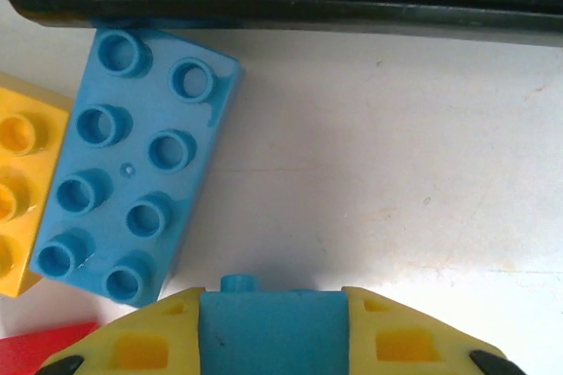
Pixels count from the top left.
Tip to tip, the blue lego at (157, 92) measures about 6.2 centimetres.
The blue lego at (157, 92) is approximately 3.2 centimetres in width.
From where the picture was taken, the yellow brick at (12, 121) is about 8.4 centimetres away.
